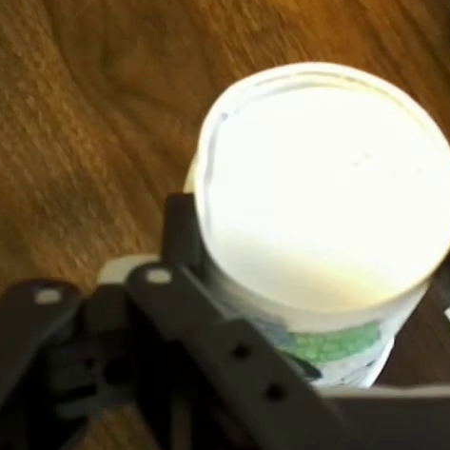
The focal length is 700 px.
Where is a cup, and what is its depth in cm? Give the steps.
Position in the image: (323, 183)
Edge pixels: (198, 146), (430, 277)
Size in pixels = sqrt((430 - 198)^2 + (277 - 146)^2) = 266 px
Actual size ≈ 5.6 cm
Distance from the camera = focal length * actual size / size in pixels = 700 * 5.6 / 266 = 14.7 cm
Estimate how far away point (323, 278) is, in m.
0.141
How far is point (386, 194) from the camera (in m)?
0.150
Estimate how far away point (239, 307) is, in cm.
14.4
